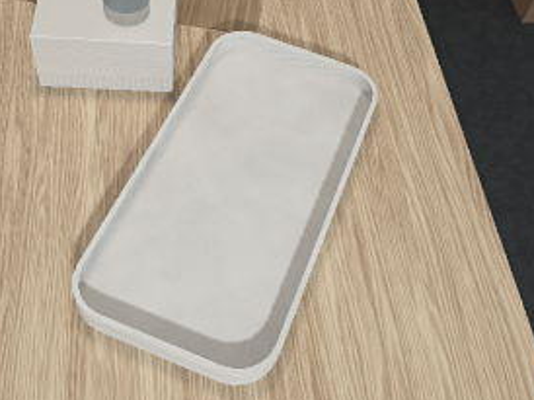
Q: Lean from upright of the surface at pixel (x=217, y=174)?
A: 90 degrees.
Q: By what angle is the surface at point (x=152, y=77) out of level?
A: 90 degrees.
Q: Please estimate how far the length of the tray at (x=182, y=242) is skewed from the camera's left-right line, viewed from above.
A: 69 degrees.
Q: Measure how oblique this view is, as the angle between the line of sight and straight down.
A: 34 degrees.
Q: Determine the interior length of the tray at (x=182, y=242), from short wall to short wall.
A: 11.2 in.
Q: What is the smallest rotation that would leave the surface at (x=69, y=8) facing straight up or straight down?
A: 0 degrees.
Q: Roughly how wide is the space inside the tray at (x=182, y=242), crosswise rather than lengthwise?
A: 5.5 in.
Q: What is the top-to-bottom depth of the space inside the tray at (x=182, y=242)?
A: 0.6 in.
